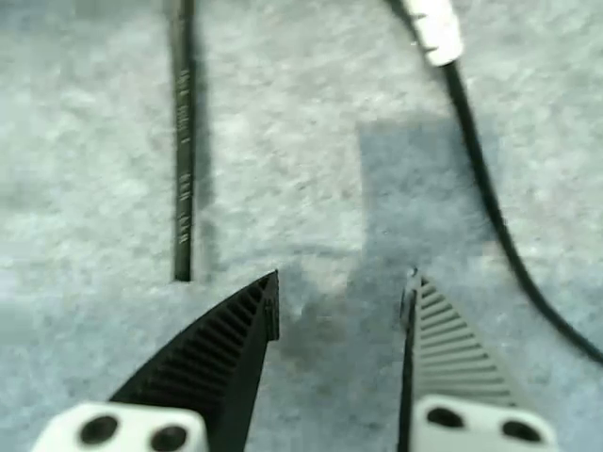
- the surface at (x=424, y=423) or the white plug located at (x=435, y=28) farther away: the white plug located at (x=435, y=28)
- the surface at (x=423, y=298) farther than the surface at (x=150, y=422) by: 3.8 cm
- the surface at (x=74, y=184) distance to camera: 12.5 cm
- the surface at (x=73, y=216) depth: 13.1 cm
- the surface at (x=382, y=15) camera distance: 10.2 cm
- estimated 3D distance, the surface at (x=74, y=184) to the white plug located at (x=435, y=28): 10.6 cm
